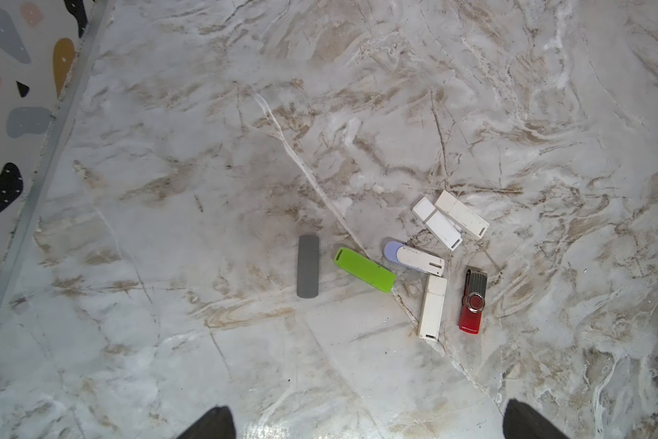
the lime-green usb flash drive depth along approach from the fingertips	165 millimeters
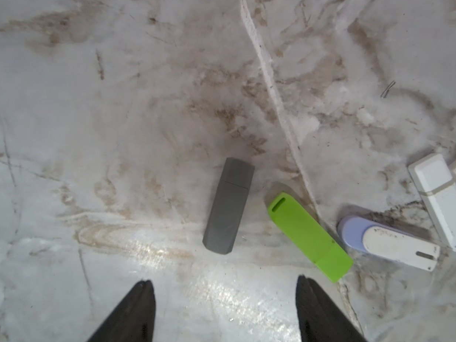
the lime-green usb flash drive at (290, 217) depth along approach from the fingertips	51 millimeters
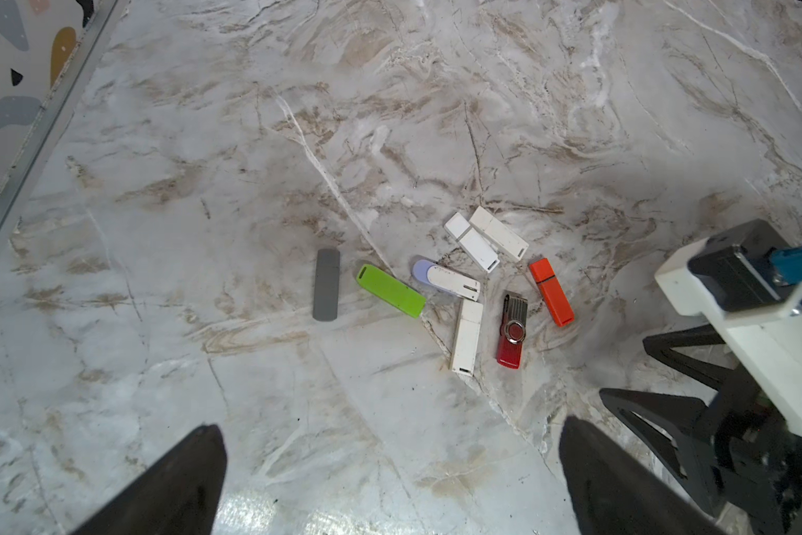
the lime-green usb flash drive at (376, 282) depth along approach from the fingertips	175 millimeters
